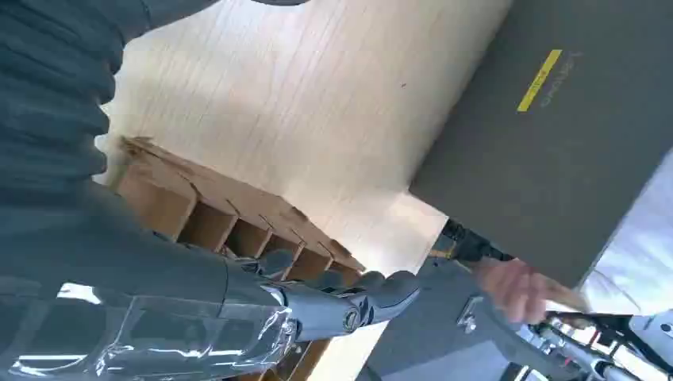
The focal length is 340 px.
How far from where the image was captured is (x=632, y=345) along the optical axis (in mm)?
1488

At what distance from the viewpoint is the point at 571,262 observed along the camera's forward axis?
27.8cm

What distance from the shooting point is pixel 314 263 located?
0.26 m

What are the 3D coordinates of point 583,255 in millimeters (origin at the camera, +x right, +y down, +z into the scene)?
(197, 50, 272)

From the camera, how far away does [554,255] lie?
0.957ft

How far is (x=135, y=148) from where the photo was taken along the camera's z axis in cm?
22.7

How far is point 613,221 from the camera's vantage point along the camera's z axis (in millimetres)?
263

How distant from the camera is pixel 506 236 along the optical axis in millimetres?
335

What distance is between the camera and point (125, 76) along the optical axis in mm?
214

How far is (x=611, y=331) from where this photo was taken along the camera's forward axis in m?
1.54
